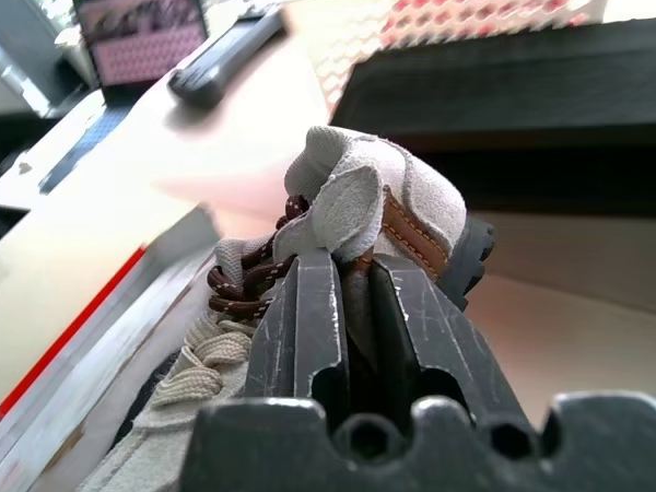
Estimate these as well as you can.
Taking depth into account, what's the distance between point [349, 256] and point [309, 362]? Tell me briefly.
4.1 centimeters or so.
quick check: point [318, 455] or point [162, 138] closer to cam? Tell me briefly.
Point [318, 455] sits closer.
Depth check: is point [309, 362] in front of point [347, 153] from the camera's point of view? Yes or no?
Yes
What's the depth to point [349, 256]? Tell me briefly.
Estimated at 9.8 centimeters.
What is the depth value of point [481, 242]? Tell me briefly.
That's 14.1 centimeters.
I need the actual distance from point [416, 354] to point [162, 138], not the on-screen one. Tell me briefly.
Around 49.3 centimeters.
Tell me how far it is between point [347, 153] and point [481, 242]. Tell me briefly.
Somewhere around 5.6 centimeters.
